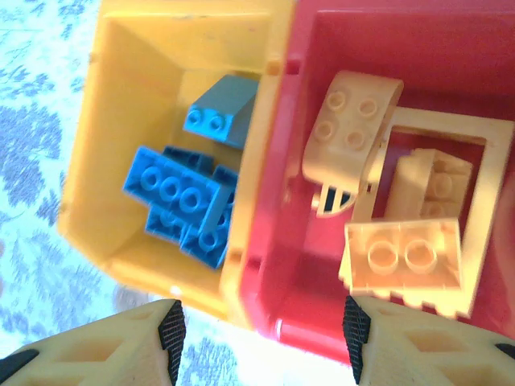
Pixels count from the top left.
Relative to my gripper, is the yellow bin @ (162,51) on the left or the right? Left, that's it.
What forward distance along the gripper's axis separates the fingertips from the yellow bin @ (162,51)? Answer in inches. I'd say 6.6 inches.
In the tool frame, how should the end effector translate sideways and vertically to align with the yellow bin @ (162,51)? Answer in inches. Move 2.6 inches left and 2.7 inches up.
